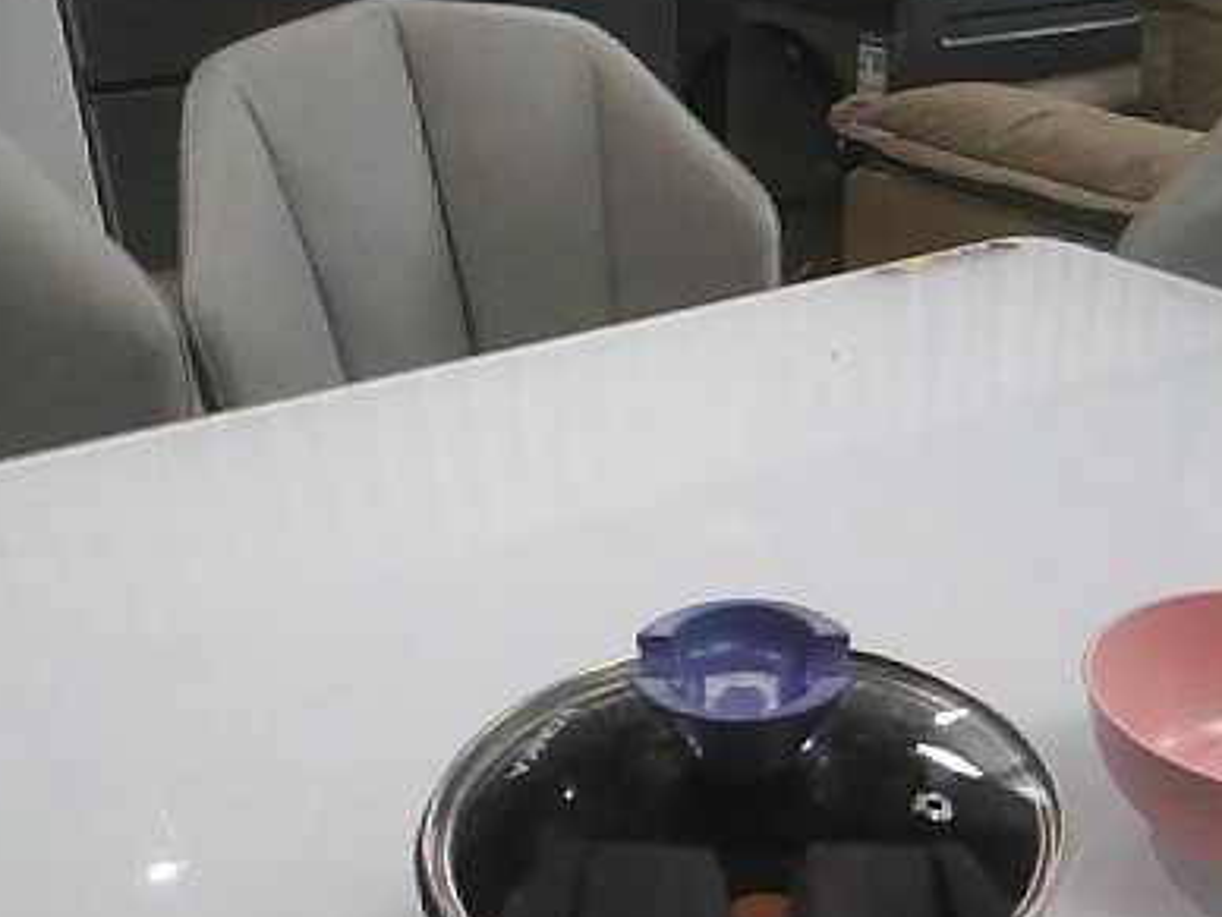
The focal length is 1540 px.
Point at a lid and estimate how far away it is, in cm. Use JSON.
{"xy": [732, 738], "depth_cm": 37.8}
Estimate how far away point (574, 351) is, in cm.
98.9
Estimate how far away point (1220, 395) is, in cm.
91.4
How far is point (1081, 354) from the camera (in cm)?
97.7
